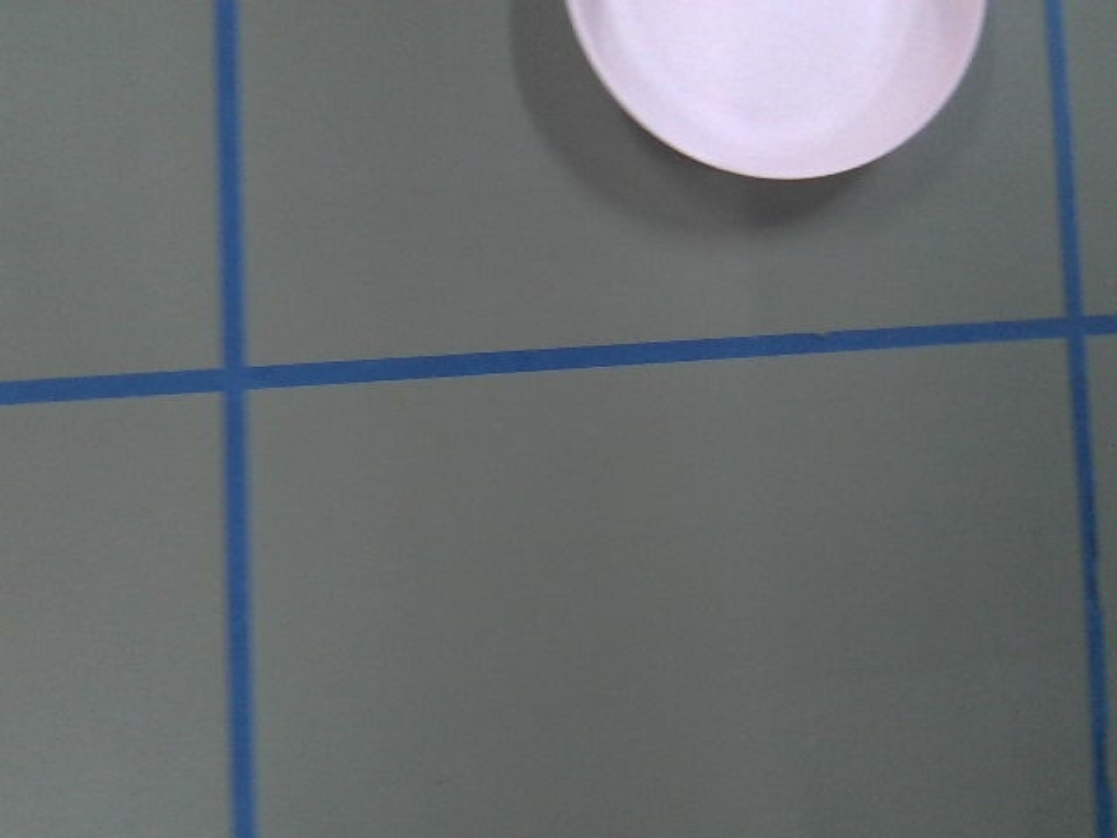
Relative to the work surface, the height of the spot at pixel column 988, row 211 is 0.0 inches.
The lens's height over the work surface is 14.6 inches.
